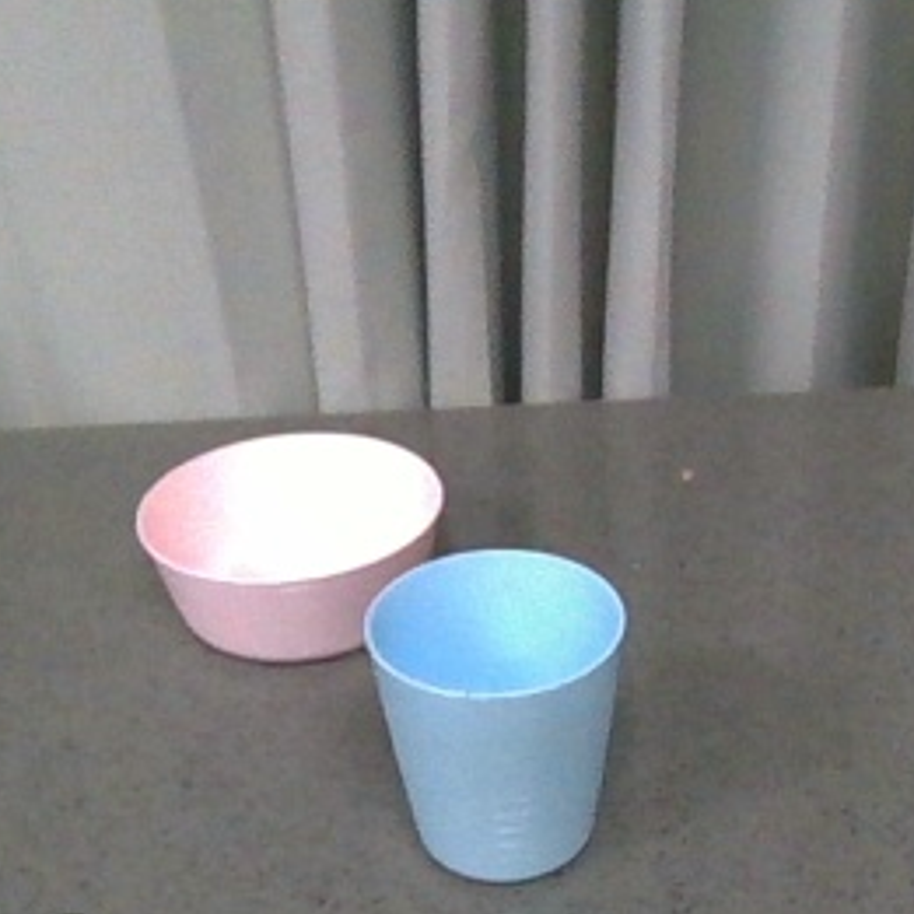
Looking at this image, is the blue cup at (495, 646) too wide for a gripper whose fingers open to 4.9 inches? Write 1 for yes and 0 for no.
0
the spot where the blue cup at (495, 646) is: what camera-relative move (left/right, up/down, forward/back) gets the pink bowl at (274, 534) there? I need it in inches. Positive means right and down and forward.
+4.0, +1.8, -5.7
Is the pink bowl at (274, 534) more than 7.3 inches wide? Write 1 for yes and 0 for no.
0
